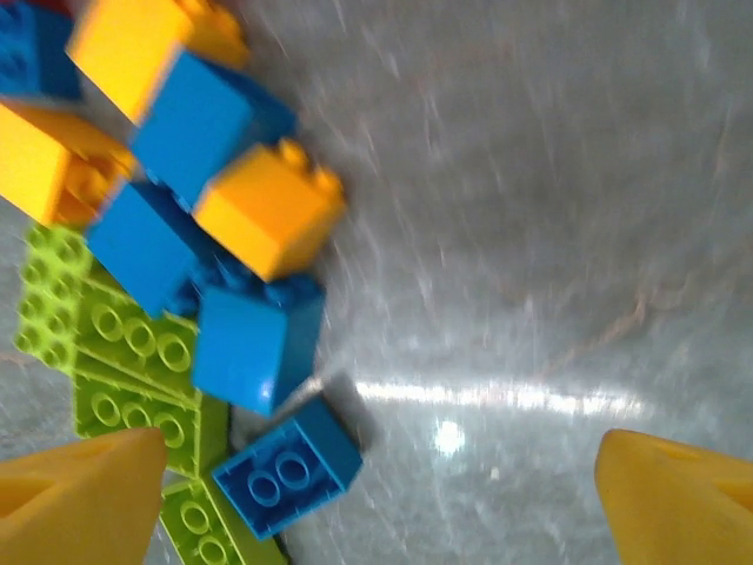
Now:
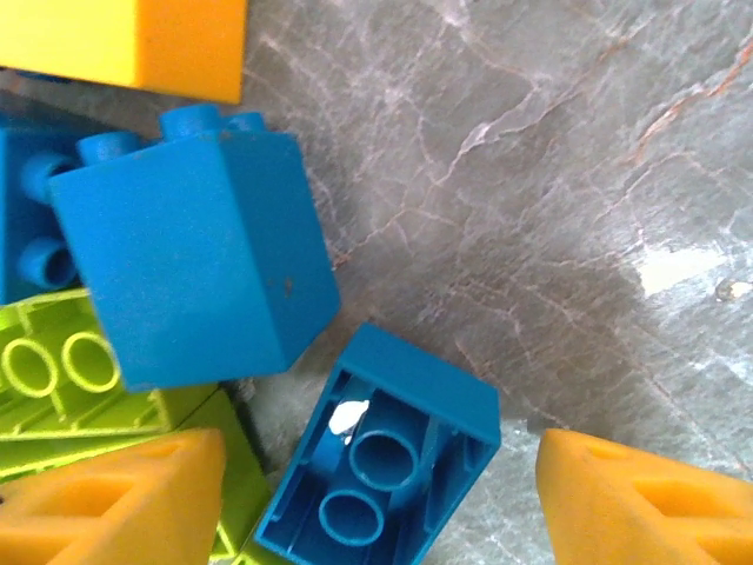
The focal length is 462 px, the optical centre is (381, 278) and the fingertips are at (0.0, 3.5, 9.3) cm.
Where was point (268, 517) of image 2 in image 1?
[224, 470]
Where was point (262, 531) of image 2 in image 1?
[218, 475]
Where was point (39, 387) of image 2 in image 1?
[140, 350]
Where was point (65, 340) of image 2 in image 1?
[167, 338]
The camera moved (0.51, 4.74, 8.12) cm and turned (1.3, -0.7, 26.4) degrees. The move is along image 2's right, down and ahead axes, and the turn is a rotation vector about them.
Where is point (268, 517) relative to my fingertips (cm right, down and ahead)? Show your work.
In image 1: (224, 470)
Lens distortion: small
Without the rotation = (224, 470) rotated by (-1.3, 0.7, -26.4) degrees = (333, 531)
Parallax in x = 333 − 268 = 65 px
Pixels from centre = 333 − 381 = -48 px
Depth = (focal length × move right − pixels from centre × move ahead) ÷ parallax = (462 × 0.51 − (-48) × 8.12) ÷ 65 = (235.62 − (-389.76)) ÷ 65 = 625.38 ÷ 65 = 9.6 cm
Right of the camera = (x − centre x) × depth ÷ focal length = (268 − 381) × 9.6 ÷ 462 = -2.3 cm
Down from the camera = (y − centre y) × depth ÷ focal length = (517 − 278) × 9.6 ÷ 462 = 5.0 cm
From the fingertips = (right, down, depth) − fingertips = (-2.3, 5.0, 9.6) − (0.0, 3.5, 9.3) = (-2.3, 1.5, 0.3) cm
Would the fingertips close on that exact spot? maybe
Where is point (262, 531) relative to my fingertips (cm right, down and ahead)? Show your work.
In image 1: (218, 475)
Lens distortion: small
Without the rotation = (218, 475) rotated by (-1.3, 0.7, -26.4) degrees = (330, 538)
Parallax in x = 330 − 262 = 68 px
Pixels from centre = 330 − 381 = -51 px
Depth = (focal length × move right − pixels from centre × move ahead) ÷ parallax = (462 × 0.51 − (-51) × 8.12) ÷ 68 = (235.62 − (-414.12)) ÷ 68 = 649.74 ÷ 68 = 9.6 cm
Right of the camera = (x − centre x) × depth ÷ focal length = (262 − 381) × 9.6 ÷ 462 = -2.5 cm
Down from the camera = (y − centre y) × depth ÷ focal length = (531 − 278) × 9.6 ÷ 462 = 5.3 cm
From the fingertips = (right, down, depth) − fingertips = (-2.5, 5.3, 9.6) − (0.0, 3.5, 9.3) = (-2.5, 1.8, 0.3) cm
Would the fingertips close on that exact spot? maybe
